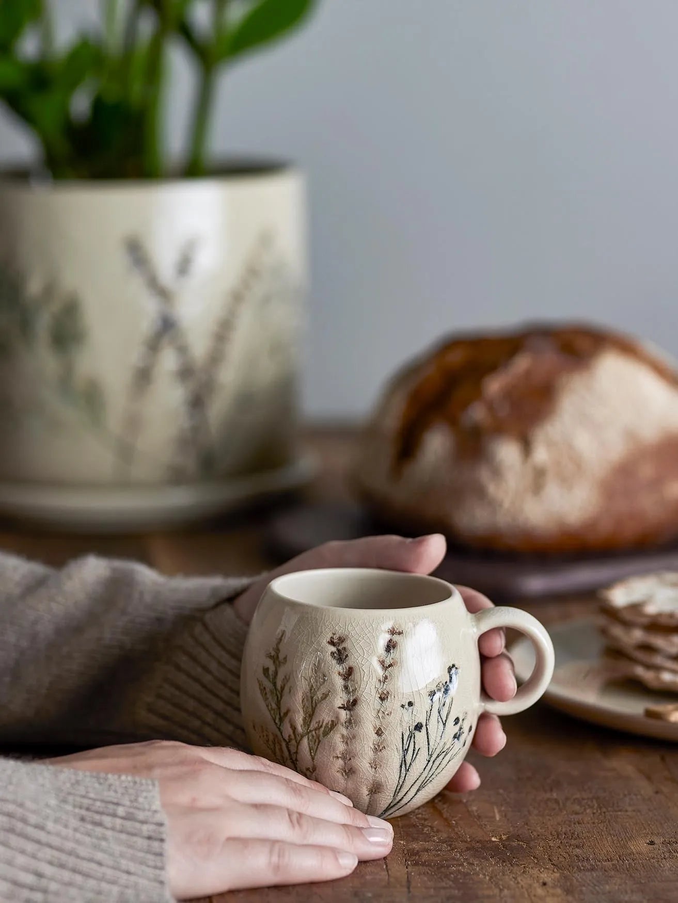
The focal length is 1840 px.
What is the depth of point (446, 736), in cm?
71.9
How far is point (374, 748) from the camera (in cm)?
70.7
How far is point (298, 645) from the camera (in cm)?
71.0
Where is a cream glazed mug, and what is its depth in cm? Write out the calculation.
Location: (373, 682)
Opposite edges: (243, 679), (547, 682)
Apparent size = sqrt((547 - 243)**2 + (682 - 679)**2) = 304 px
Actual size ~ 11.8 cm
Distance from the camera = focal length * actual size / apparent size = 1840 * 11.8 / 304 = 71.4 cm
